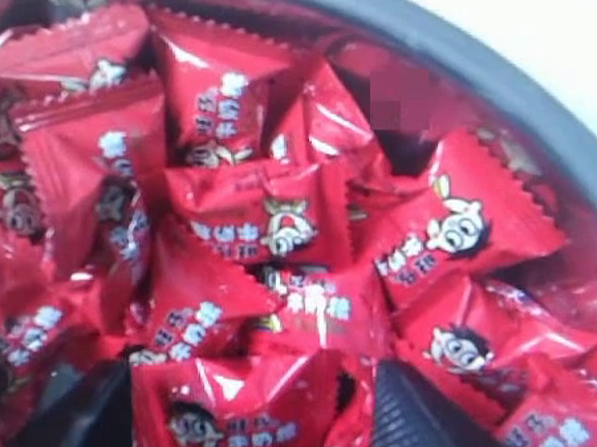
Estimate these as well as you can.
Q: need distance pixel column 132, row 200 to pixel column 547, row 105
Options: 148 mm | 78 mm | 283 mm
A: 78 mm
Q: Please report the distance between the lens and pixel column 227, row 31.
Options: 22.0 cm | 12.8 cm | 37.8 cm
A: 12.8 cm
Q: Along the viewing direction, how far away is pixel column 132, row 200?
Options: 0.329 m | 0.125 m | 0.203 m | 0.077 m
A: 0.125 m
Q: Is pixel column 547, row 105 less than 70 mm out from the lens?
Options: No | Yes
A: No
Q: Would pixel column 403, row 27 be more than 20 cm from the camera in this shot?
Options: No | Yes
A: No
